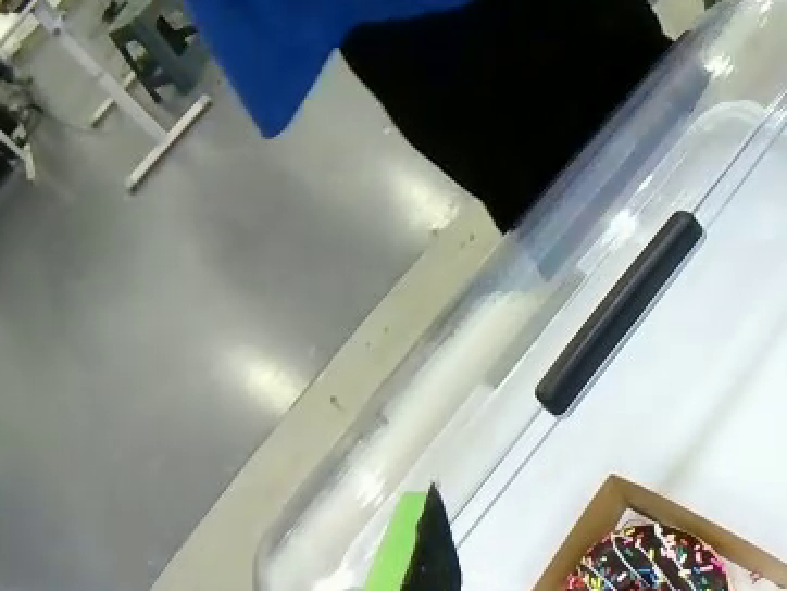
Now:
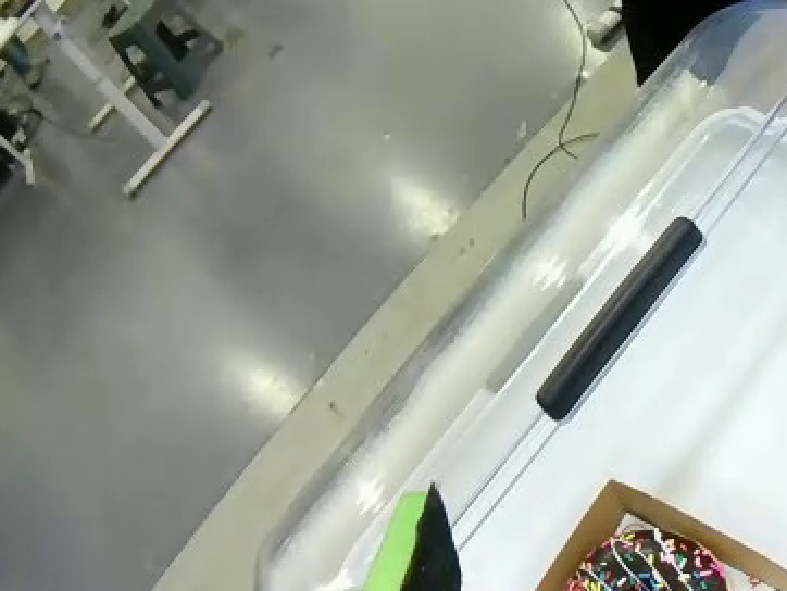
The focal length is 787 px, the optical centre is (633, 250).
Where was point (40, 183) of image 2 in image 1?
[40, 179]
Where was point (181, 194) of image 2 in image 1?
[181, 189]
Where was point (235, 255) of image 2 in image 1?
[236, 249]
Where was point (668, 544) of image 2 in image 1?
[669, 539]
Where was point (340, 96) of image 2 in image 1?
[340, 90]
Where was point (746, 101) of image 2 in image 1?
[747, 94]
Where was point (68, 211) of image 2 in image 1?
[69, 207]
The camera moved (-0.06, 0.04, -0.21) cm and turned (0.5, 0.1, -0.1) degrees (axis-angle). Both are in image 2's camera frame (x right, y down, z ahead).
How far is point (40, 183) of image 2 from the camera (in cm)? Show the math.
Same point in image 1: (40, 179)
Lens distortion: too large to triangulate
Depth by eye ~ 311.7 cm
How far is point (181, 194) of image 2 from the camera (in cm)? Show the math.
Same point in image 1: (181, 189)
Lens distortion: too large to triangulate
Depth by eye ~ 252.8 cm
